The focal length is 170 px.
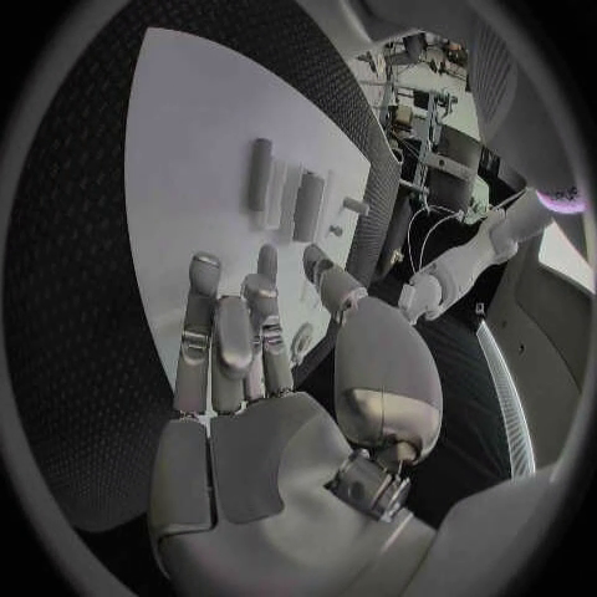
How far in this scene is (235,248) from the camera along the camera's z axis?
0.493 ft

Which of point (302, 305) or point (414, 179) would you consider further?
point (414, 179)

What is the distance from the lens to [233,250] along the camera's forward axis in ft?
0.489

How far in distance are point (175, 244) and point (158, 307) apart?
0.147 ft

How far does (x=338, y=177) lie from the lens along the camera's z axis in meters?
0.227

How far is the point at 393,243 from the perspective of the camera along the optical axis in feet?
4.082

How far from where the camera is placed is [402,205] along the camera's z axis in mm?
1125

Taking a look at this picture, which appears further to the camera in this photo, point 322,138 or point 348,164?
point 348,164

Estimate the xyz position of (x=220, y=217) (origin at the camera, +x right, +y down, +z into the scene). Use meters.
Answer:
(-0.062, -0.054, 0.127)

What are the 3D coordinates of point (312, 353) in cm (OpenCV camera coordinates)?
(5.4, 12.9, 46.2)

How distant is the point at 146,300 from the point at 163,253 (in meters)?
0.034

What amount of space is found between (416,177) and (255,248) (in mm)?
1331

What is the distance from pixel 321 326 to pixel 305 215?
11.24 inches

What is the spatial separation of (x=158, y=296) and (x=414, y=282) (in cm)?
50.8

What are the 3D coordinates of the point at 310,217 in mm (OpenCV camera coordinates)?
(18, -69, 171)

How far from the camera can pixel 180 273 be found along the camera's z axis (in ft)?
0.385

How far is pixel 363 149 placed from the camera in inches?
10.23

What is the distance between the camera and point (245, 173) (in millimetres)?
126

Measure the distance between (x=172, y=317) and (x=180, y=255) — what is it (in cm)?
4.6

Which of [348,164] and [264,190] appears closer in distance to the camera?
[264,190]

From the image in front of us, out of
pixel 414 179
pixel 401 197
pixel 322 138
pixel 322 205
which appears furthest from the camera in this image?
pixel 401 197

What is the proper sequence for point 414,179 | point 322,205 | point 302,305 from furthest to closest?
point 414,179
point 302,305
point 322,205

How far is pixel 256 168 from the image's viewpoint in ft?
0.407
